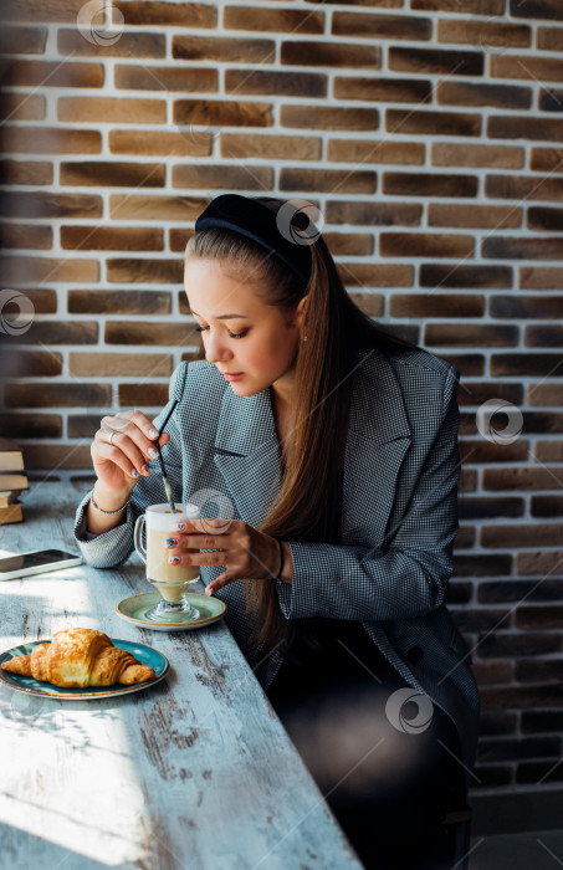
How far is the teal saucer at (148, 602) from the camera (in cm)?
132.1
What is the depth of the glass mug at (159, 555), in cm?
134.8
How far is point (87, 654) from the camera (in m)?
1.038
